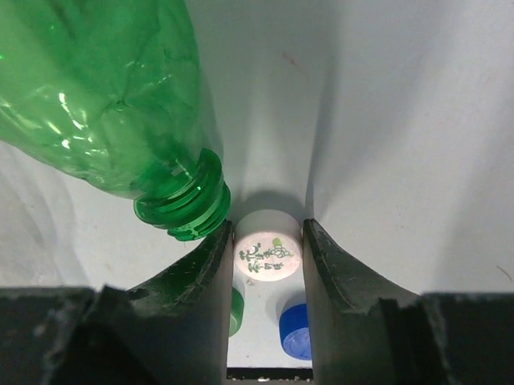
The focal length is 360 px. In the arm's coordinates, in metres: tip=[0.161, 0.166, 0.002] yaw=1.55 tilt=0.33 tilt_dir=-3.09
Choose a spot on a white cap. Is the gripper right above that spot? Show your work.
White cap: pixel (267, 253)
Going straight down, the gripper lands at: (268, 228)
Gap right in the picture ≈ 0.000 m
Gap up in the picture ≈ -0.002 m
Picture right, in the arm's axes = (cos(yaw), sin(yaw)) = (cos(1.55), sin(1.55)) = (0.021, 1.000)
Picture up, in the arm's axes = (-sin(yaw), cos(yaw)) = (-1.000, 0.021)
Move = gap right × picture right + gap up × picture up = 0.000 × (0.021, 1.000) + (-0.002) × (-1.000, 0.021) = (0.002, 0.000) m
Goal = tip + move = (0.161, 0.166) + (0.002, 0.000) = (0.163, 0.166) m
Distance to move = √(0.002² + 0.000²) = 0.002 m
Lined up (within 0.02 m)? 0.002 < 0.02, so yes
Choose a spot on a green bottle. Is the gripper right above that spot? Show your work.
Green bottle: pixel (79, 84)
Going straight down, the gripper lands at: (268, 228)
Gap right in the picture ≈ -0.038 m
Gap up in the picture ≈ 0.072 m
Picture right, in the arm's axes = (cos(yaw), sin(yaw)) = (cos(1.55), sin(1.55)) = (0.021, 1.000)
Picture up, in the arm's axes = (-sin(yaw), cos(yaw)) = (-1.000, 0.021)
Move = gap right × picture right + gap up × picture up = -0.038 × (0.021, 1.000) + 0.072 × (-1.000, 0.021) = (-0.073, -0.036) m
Goal = tip + move = (0.161, 0.166) + (-0.073, -0.036) = (0.088, 0.130) m
Distance to move = √((-0.073)² + (-0.036)²) = 0.081 m
Lined up (within 0.02 m)? 0.081 ≥ 0.02, so no
